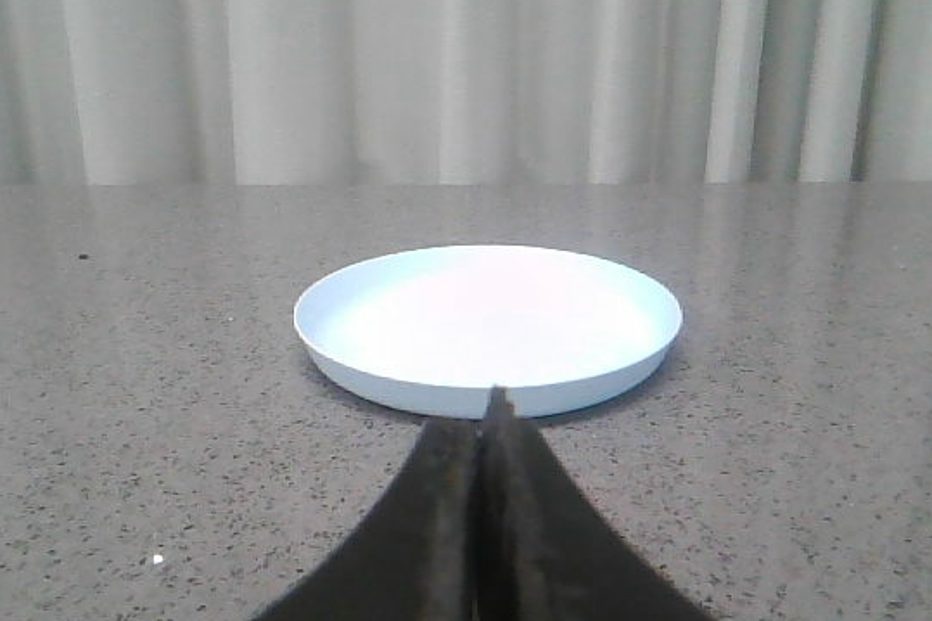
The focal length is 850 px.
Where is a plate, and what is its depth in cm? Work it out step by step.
Pixel: (419, 331)
Endpoints: (298, 332), (676, 332)
Size in the image = 676 − 298 = 378 px
True size ≈ 17.3 cm
Depth = focal length × true size ÷ size in the image = 850 × 17.3 ÷ 378 = 38.9 cm
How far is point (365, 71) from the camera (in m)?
0.73
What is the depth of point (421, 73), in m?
0.72
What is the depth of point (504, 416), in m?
0.12
